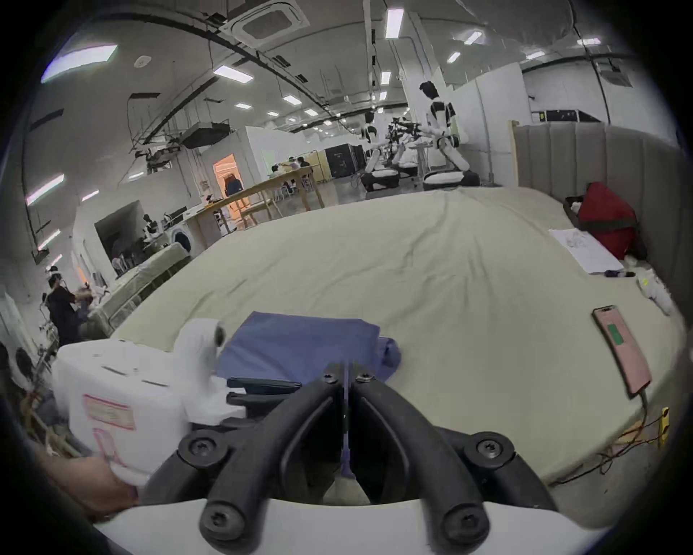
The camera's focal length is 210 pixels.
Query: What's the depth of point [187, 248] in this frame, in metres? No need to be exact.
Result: ~2.35 metres.
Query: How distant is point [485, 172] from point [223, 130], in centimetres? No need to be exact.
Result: ~773 centimetres.
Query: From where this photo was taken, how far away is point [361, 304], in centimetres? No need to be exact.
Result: ~35 centimetres.
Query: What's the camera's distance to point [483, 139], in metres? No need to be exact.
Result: ~2.28 metres.
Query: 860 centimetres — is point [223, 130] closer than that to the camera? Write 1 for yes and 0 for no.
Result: 1
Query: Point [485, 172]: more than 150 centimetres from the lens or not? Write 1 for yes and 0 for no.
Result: 1
